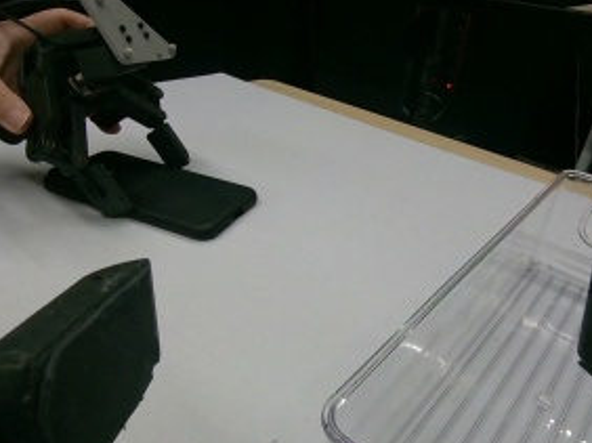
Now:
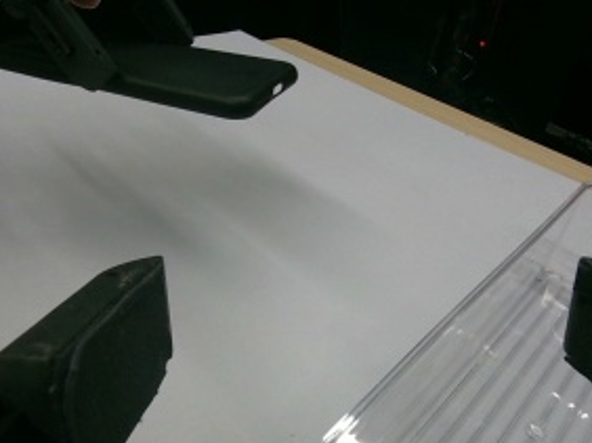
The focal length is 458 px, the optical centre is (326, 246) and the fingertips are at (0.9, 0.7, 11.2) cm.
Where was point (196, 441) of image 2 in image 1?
[210, 430]
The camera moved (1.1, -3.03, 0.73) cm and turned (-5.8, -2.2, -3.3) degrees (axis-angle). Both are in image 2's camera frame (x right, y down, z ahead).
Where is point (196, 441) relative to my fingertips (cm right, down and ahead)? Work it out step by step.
Same point in image 1: (210, 430)
Lens distortion: small
Corrected for the turn = (210, 430) rotated by (5.8, 2.2, 3.3) degrees = (223, 371)
Parallax in y = 371 − 441 = -70 px
Pixels from centre = 371 − 246 = 125 px
Depth = (focal length × move down − pixels from centre × move ahead) / parallax = (458 × (-3.03) − 125 × 0.73) / (-70) = (-1387.74 − 91.25) / (-70) = -1478.99 / (-70) = 21.1 cm
Right of the camera = (x − centre x) × depth / focal length = (196 − 326) × 21.1 / 458 = -6.0 cm
Down from the camera = (y − centre y) × depth / focal length = (441 − 246) × 21.1 / 458 = 9.0 cm
Offset = (right, down, depth) − fingertips = (-6.0, 9.0, 21.1) − (0.9, 0.7, 11.2) = (-6.9, 8.3, 9.9) cm
Between the fingers? no
